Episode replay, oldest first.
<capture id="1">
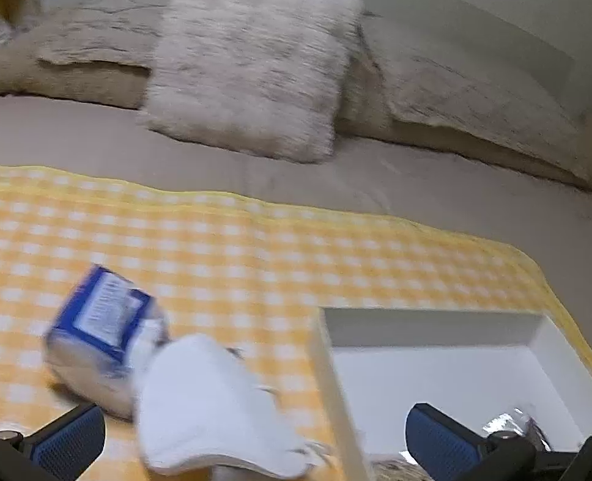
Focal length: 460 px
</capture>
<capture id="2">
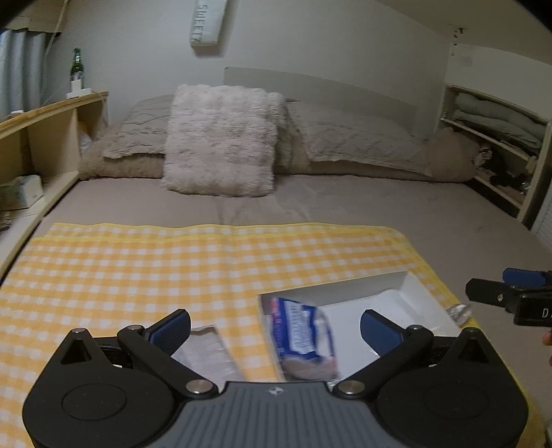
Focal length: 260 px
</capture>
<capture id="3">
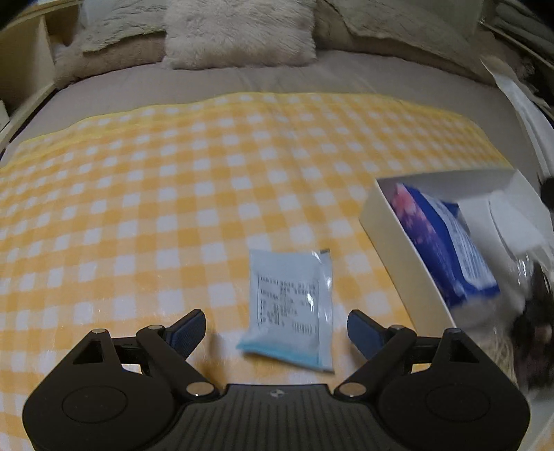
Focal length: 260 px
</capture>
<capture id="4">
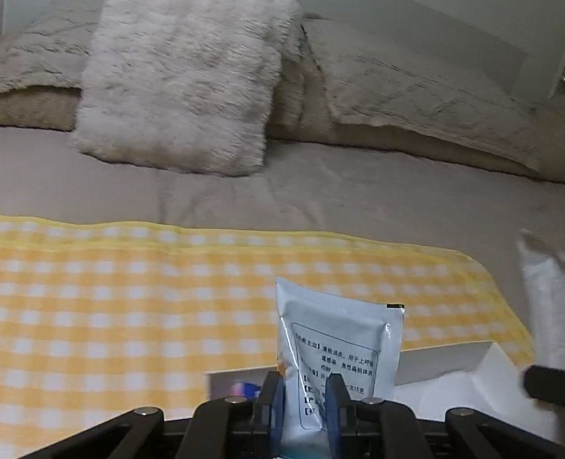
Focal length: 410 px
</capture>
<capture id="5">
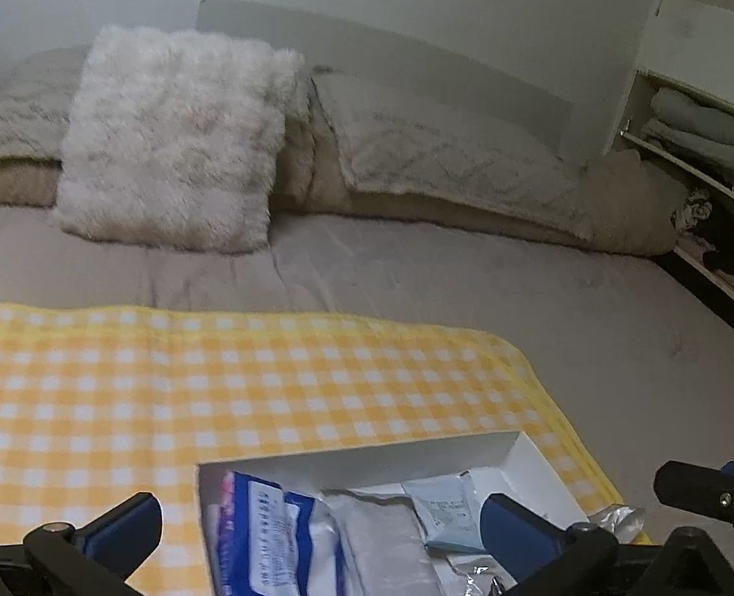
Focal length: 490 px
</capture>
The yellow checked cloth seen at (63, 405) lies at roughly 0.386 m from the camera.
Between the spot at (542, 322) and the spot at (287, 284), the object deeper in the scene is the spot at (542, 322).
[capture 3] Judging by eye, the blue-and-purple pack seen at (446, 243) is 0.157 m from the camera.
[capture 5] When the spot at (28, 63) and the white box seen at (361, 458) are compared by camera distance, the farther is the spot at (28, 63).
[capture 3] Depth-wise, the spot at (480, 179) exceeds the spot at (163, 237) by 0.039 m.
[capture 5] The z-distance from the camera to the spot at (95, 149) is 0.638 m.
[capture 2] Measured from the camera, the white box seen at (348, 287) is 0.448 m away.
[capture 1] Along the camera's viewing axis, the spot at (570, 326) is 0.606 m out.
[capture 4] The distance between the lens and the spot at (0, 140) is 0.652 m.
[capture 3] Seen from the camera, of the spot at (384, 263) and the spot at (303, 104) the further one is the spot at (303, 104).
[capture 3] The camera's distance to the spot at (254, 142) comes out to 0.296 m.
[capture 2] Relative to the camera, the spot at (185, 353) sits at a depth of 0.310 m.
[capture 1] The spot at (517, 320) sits 0.507 m from the camera.
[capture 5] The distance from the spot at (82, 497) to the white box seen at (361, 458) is 0.236 m.
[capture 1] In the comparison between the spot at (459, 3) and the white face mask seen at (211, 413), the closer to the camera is the white face mask seen at (211, 413).
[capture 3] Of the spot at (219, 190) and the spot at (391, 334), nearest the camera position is the spot at (391, 334).
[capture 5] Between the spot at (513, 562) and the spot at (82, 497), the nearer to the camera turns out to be the spot at (513, 562).
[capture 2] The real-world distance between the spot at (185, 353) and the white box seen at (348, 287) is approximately 0.295 m.
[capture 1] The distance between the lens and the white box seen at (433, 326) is 0.472 m.
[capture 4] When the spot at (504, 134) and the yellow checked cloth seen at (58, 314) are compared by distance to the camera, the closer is the yellow checked cloth seen at (58, 314).
